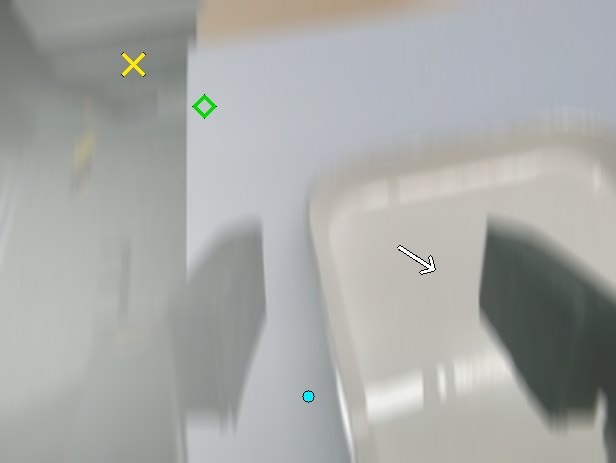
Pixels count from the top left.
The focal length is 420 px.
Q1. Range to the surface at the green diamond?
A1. 23.7 cm or so.

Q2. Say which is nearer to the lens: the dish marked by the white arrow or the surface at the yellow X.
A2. The dish marked by the white arrow is the nearer one.

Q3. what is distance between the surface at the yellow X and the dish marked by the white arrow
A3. About 136.8 cm apart.

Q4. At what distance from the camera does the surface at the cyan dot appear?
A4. It's 15.0 cm away.

